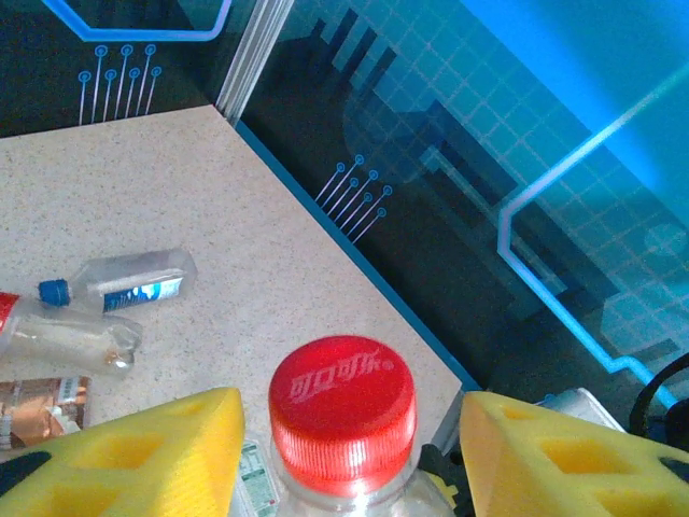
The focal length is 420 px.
If the red cap located at (340, 397) were knocked directly away from the blue-capped bottle located at (109, 284), would it slide toward the right or left edge of the picture?
Answer: right
If this photo were turned upside down, would the blue-capped bottle located at (109, 284) show up to the right or left of the red cap located at (340, 397)?
Answer: right
Moving straight at a fixed speed, which of the red cap located at (340, 397) or the blue-capped bottle located at (109, 284) would take the camera more seconds to touch?
Answer: the blue-capped bottle
